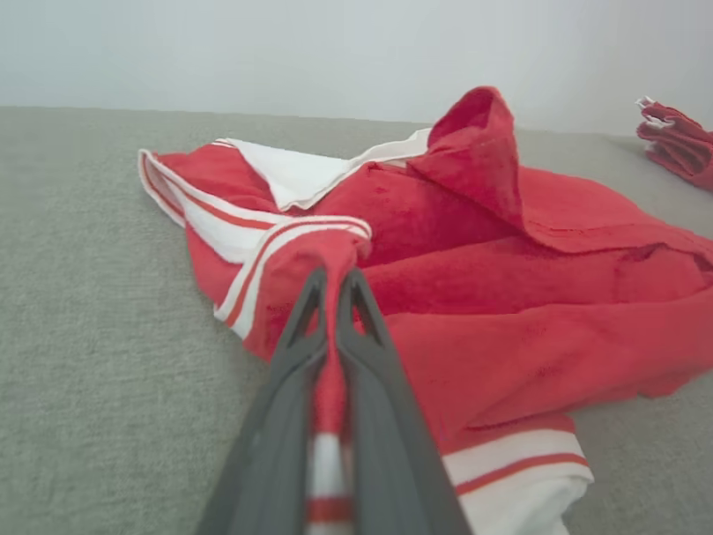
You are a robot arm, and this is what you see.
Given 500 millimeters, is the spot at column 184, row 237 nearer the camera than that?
yes
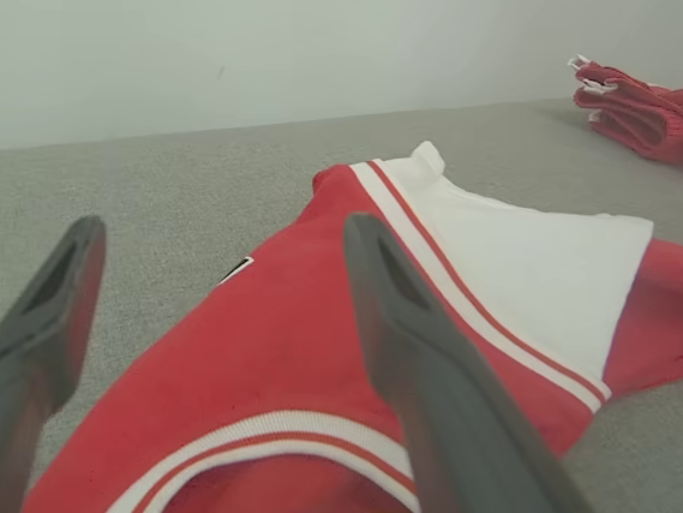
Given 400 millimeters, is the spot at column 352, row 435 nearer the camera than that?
yes
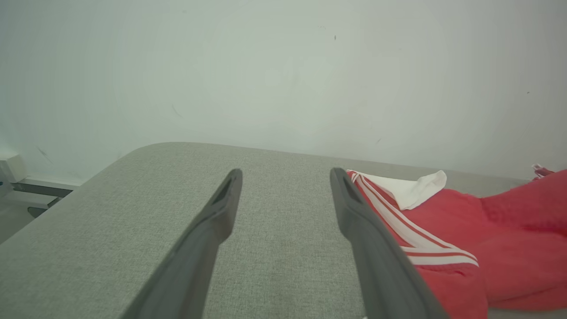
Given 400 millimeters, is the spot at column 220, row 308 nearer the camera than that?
yes
